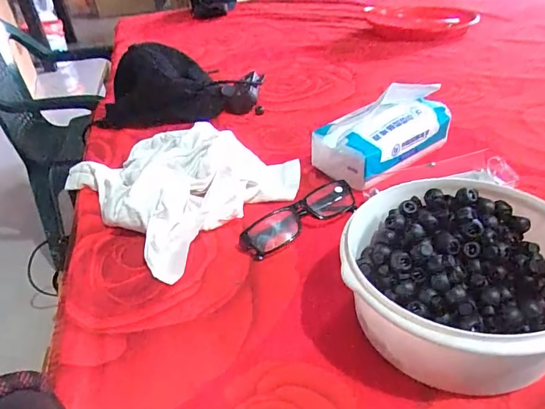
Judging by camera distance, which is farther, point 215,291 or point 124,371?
point 215,291

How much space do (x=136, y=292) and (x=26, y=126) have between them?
81.6 cm

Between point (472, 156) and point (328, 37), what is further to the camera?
point (328, 37)

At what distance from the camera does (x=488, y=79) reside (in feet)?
2.352

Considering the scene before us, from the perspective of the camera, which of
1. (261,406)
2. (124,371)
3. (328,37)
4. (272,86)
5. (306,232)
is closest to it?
(261,406)

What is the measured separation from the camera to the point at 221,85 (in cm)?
71.4

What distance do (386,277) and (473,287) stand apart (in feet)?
0.202

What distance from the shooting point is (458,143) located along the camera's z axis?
0.537 meters

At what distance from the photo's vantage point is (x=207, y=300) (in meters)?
0.369

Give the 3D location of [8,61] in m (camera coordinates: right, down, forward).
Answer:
(-0.707, -0.383, 1.097)

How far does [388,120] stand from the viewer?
1.602 feet

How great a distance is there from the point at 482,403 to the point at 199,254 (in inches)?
10.67

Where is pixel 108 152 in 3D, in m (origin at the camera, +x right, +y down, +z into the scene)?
(-0.256, -0.081, 0.641)

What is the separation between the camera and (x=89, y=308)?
364mm

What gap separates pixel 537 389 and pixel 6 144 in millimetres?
2679

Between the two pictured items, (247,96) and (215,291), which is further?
(247,96)

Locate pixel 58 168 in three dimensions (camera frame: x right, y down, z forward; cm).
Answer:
(-53.2, -8.8, 101.8)

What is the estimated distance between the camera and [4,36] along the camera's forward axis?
1.116 metres

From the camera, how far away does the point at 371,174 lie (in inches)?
17.99

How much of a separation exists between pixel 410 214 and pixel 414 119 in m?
0.195

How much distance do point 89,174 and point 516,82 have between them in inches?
26.94

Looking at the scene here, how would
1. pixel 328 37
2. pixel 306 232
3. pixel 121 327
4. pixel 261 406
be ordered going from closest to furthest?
1. pixel 261 406
2. pixel 121 327
3. pixel 306 232
4. pixel 328 37

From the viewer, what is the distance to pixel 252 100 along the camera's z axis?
696 millimetres
